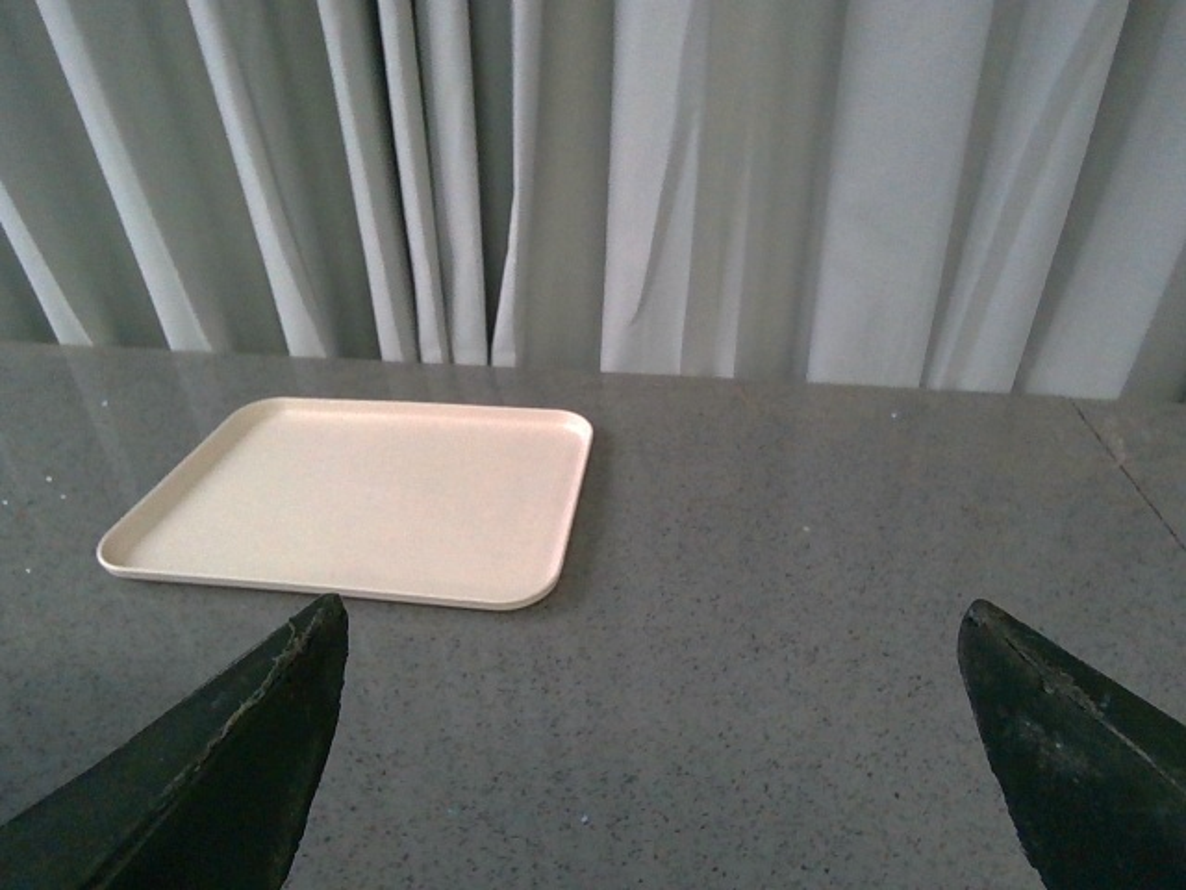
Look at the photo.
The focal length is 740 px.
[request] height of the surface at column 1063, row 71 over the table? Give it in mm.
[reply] 264 mm
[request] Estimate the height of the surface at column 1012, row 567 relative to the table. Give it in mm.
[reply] 0 mm
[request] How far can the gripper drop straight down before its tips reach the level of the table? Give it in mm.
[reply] 239 mm
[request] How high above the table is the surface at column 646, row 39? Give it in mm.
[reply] 284 mm
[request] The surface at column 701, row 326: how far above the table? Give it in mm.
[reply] 55 mm
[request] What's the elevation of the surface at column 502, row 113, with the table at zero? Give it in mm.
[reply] 229 mm
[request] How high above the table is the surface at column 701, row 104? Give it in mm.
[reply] 241 mm
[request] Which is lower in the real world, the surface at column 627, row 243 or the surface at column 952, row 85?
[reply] The surface at column 627, row 243
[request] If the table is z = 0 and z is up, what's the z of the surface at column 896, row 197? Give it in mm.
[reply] 176 mm
